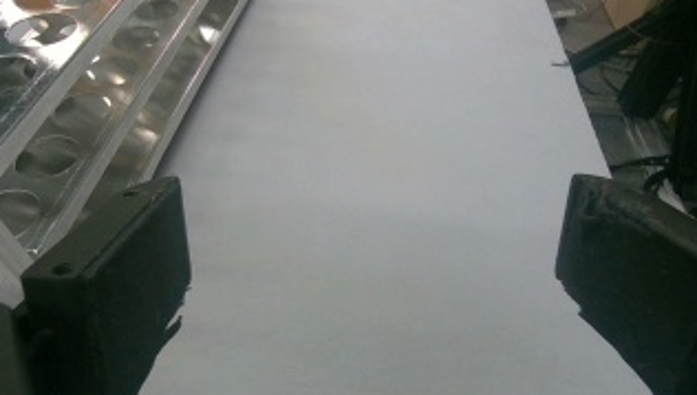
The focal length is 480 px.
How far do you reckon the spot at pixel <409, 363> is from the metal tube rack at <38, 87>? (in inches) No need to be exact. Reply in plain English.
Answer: The 3D distance between the spot at pixel <409, 363> and the metal tube rack at <38, 87> comes to 5 inches.
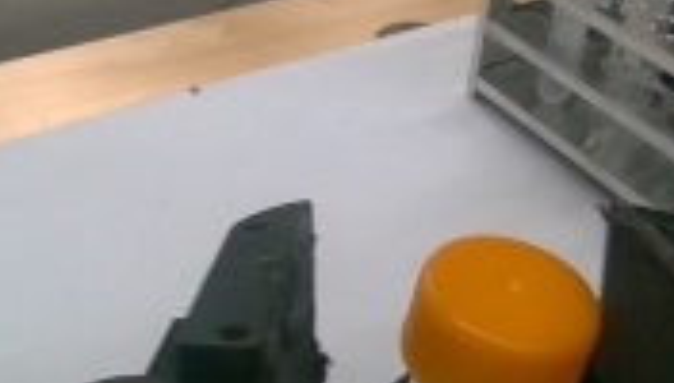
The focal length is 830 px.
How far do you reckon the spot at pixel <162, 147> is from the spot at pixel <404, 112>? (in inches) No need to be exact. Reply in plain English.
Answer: The 3D distance between the spot at pixel <162, 147> and the spot at pixel <404, 112> comes to 4 inches.
